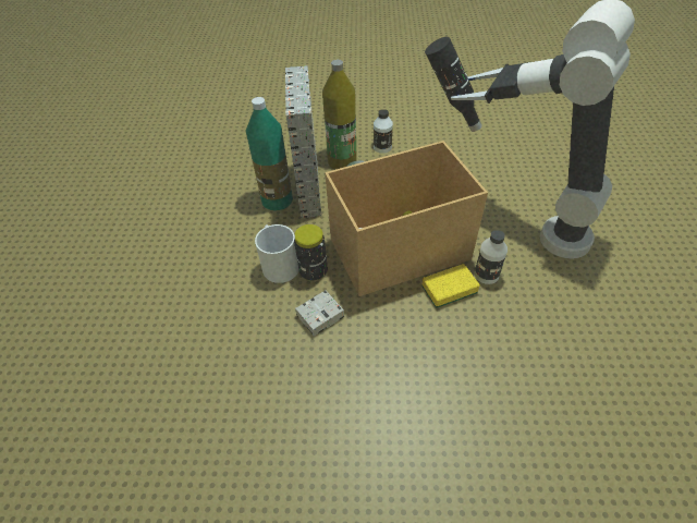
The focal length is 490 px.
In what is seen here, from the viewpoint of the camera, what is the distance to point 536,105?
1.649 m

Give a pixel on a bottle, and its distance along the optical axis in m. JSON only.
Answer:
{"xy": [269, 157], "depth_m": 1.225}

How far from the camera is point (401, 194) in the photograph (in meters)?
1.253

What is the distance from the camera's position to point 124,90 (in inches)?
70.63

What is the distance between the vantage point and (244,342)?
42.98 inches

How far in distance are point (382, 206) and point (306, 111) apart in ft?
1.013

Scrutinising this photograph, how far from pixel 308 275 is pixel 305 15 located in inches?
57.81

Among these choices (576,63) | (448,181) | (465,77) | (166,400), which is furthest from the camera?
(448,181)

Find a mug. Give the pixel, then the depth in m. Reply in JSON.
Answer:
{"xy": [278, 262], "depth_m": 1.138}

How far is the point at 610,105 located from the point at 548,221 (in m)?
0.349

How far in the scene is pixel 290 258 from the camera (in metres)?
1.151

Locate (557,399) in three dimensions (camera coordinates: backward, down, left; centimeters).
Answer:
(-98.3, 27.4, -41.4)

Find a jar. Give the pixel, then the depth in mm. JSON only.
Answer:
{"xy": [310, 252], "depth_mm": 1114}

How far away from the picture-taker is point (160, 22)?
7.064 ft

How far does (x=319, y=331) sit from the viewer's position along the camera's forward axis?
1.098m

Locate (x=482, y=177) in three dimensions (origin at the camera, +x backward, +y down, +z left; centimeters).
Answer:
(-142.3, -24.3, -38.7)

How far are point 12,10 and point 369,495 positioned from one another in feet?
8.674

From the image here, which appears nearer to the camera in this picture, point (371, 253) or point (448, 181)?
point (371, 253)

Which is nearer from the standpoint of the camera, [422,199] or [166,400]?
[166,400]

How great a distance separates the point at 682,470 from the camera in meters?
0.889
